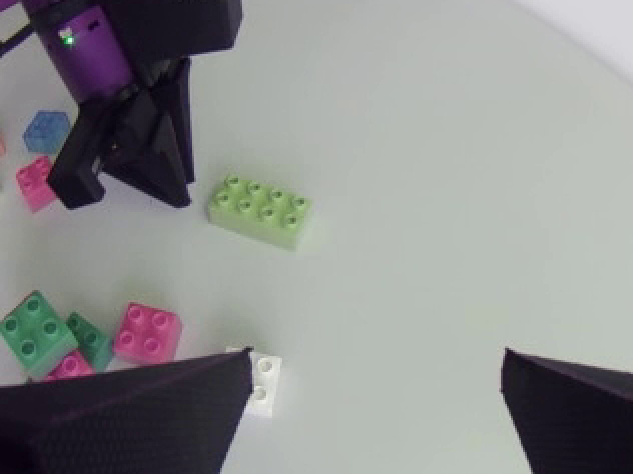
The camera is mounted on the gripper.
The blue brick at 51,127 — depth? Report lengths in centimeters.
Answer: 28.8 centimeters
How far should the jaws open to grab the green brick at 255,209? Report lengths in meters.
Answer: 0.034 meters
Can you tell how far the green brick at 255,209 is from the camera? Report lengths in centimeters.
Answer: 28.8 centimeters
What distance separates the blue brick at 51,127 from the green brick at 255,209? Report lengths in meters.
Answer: 0.199 meters
